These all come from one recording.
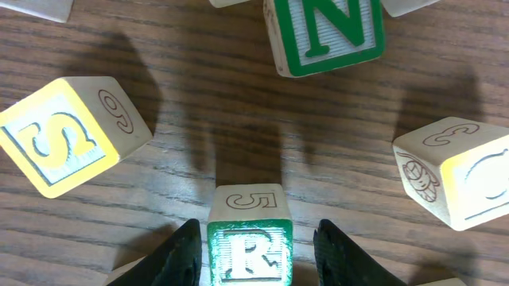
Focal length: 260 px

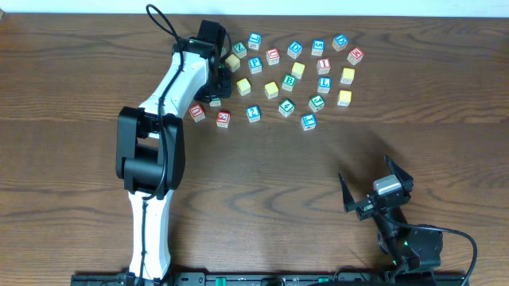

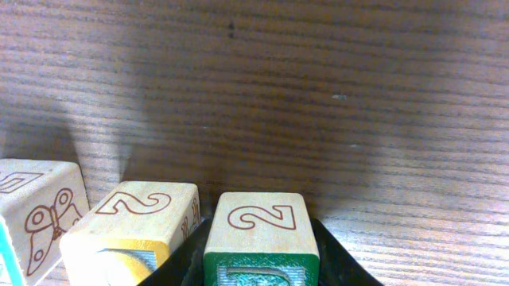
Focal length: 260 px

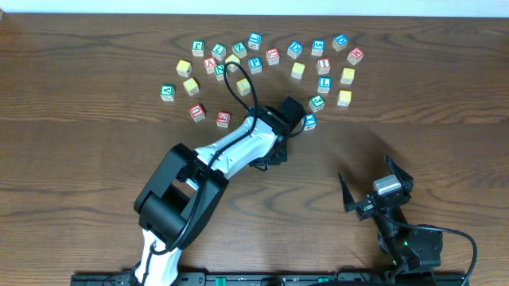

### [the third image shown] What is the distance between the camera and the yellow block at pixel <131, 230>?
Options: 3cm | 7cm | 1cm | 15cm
7cm

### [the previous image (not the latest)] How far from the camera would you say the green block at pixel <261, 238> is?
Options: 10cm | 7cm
7cm

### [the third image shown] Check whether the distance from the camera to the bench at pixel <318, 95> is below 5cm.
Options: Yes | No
No

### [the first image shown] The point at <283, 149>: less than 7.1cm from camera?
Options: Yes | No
No

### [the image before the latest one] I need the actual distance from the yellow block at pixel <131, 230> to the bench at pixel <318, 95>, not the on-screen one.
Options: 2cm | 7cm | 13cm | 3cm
7cm

